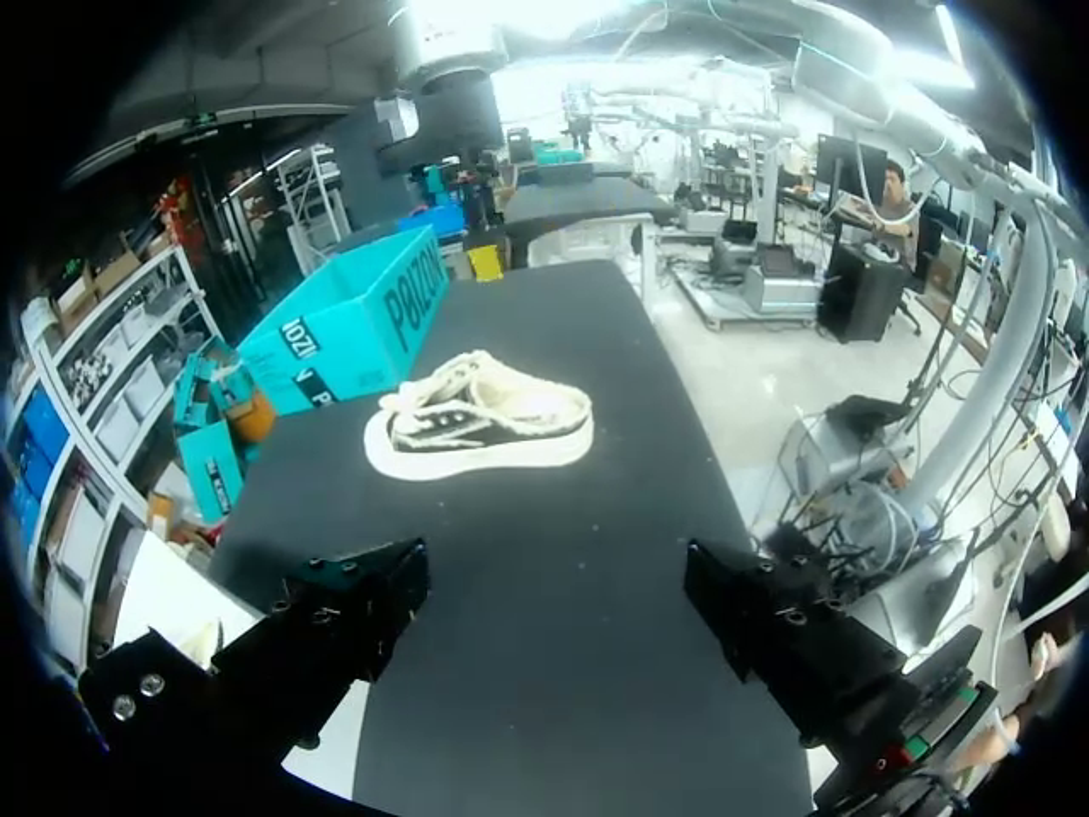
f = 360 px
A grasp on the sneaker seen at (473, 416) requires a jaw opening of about 11.8 centimeters.
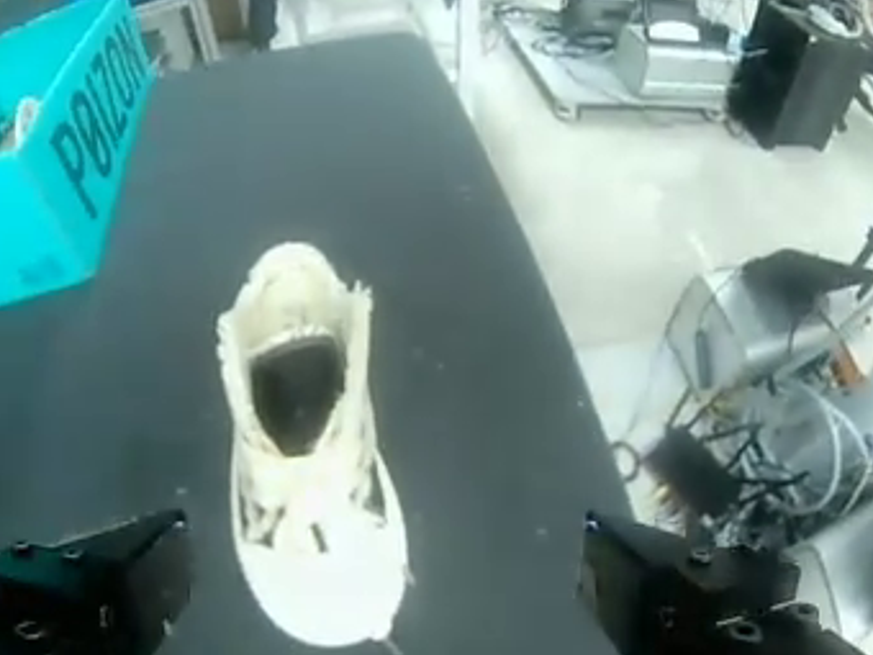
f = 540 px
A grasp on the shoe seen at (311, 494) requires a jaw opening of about 7.4 centimeters.
